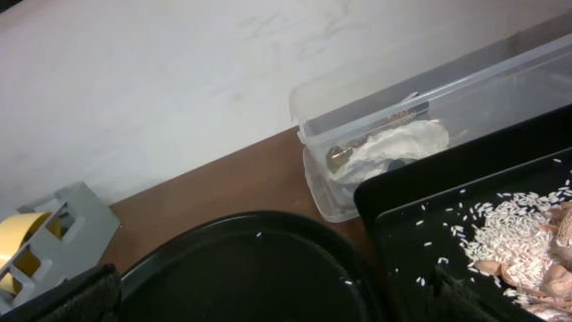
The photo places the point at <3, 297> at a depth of 35.7 centimetres.
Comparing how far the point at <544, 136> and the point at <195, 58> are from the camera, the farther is the point at <195, 58>.
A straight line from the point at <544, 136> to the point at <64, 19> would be 67.6 centimetres long.
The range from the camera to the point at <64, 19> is 51.2 centimetres.
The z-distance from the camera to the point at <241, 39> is 54.9 centimetres.
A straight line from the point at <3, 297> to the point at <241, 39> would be 48.6 centimetres long.
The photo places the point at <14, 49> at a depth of 52.7 centimetres.
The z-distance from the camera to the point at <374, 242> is 30.0 centimetres.
